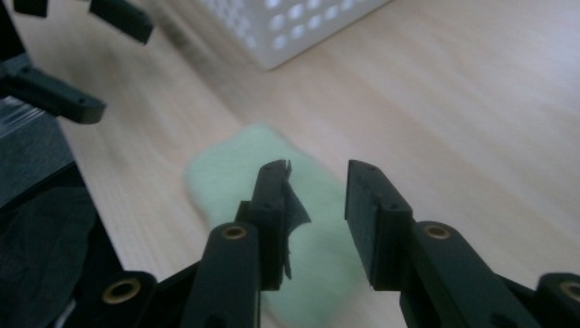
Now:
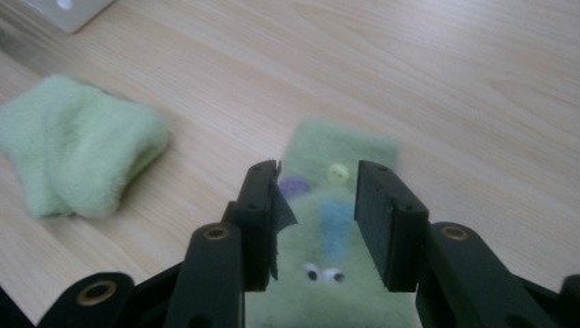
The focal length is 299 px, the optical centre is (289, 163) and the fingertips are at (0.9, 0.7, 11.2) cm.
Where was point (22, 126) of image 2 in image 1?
[224, 180]
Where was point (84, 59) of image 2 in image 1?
[276, 102]
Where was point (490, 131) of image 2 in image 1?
out of view
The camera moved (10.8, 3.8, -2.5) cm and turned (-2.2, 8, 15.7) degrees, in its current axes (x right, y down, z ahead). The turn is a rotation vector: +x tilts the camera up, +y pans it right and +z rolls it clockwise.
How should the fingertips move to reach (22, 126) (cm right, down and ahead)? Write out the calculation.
In image 1: (224, 180)
Lens distortion: small
With the camera's turn undone = (224, 180) rotated by (2.2, -8, -15.7) degrees = (185, 192)
Parallax in x = 185 − 22 = 163 px
Pixels from centre = 185 − 289 = -104 px
Depth = (focal length × move right − pixels from centre × move ahead) / parallax = (299 × 10.8 − (-104) × (-2.5)) / 163 = (3229.2 − 260) / 163 = 2969.2 / 163 = 18.2 cm
Right of the camera ≈ -16.5 cm
Down from the camera ≈ -2.3 cm
From the fingertips = (right, down, depth) − fingertips = (-16.5, -2.3, 18.2) − (0.9, 0.7, 11.2) = (-17.4, -3.0, 7.0) cm
Between the fingers? no
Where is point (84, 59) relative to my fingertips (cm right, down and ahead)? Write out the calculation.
In image 1: (276, 102)
Lens distortion: small
With the camera's turn undone = (276, 102) rotated by (2.2, -8, -15.7) degrees = (216, 100)
Parallax in x = 216 − 84 = 132 px
Pixels from centre = 216 − 289 = -73 px
Depth = (focal length × move right − pixels from centre × move ahead) / parallax = (299 × 10.8 − (-73) × (-2.5)) / 132 = (3229.2 − 182.5) / 132 = 3046.7 / 132 = 23.1 cm
Right of the camera ≈ -16.1 cm
Down from the camera ≈ -8.2 cm
From the fingertips = (right, down, depth) − fingertips = (-16.1, -8.2, 23.1) − (0.9, 0.7, 11.2) = (-17.0, -8.9, 11.9) cm
Between the fingers? no
